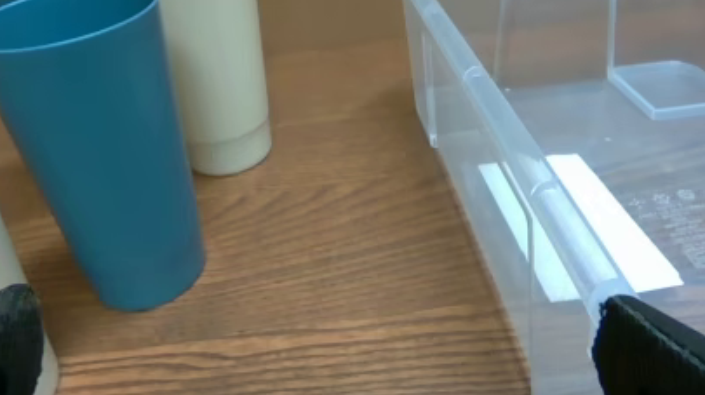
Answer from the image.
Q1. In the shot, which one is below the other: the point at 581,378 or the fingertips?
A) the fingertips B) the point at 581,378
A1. B)

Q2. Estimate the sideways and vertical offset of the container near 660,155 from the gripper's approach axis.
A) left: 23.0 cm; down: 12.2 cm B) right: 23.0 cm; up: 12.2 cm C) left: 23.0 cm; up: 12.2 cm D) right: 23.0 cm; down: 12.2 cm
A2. D)

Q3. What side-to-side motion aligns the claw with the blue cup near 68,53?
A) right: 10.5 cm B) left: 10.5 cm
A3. B)

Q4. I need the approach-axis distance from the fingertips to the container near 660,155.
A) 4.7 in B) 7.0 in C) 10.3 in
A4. C)

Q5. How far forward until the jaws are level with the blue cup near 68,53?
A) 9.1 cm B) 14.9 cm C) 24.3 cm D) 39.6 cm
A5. B)

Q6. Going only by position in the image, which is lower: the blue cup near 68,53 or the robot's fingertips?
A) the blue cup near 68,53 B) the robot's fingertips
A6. B)

